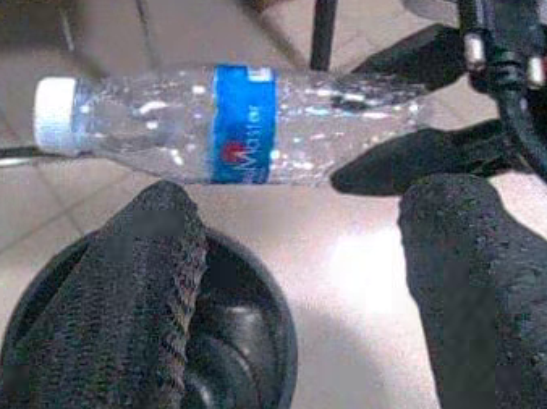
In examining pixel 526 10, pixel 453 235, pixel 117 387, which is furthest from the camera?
pixel 526 10

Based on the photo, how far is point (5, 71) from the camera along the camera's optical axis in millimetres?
939

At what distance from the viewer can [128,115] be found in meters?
0.221

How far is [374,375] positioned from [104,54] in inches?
23.28

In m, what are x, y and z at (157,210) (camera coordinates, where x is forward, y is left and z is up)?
(0.090, 0.016, -0.001)

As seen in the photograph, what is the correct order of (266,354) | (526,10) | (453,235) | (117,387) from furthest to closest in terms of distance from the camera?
(266,354) > (526,10) > (453,235) > (117,387)

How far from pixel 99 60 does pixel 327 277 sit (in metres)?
0.465

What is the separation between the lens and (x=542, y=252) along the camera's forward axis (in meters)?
0.076

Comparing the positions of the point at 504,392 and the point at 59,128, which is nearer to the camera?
the point at 504,392

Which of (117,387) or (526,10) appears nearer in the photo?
(117,387)

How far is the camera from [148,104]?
0.222 m

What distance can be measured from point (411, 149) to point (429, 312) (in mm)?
139

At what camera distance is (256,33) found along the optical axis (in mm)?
993

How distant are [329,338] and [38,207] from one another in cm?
40.9

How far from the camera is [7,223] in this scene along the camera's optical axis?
0.839m

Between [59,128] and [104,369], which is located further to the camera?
[59,128]

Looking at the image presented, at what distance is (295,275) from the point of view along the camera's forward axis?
0.823 metres

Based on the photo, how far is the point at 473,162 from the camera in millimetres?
218

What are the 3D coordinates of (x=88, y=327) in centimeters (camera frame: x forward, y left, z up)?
(6.8, 1.9, -1.3)

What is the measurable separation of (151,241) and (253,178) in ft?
0.521

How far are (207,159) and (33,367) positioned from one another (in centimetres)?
16.6

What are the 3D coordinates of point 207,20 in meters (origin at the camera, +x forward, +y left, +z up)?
(1.001, 0.102, 0.287)

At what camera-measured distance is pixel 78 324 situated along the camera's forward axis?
0.226 ft
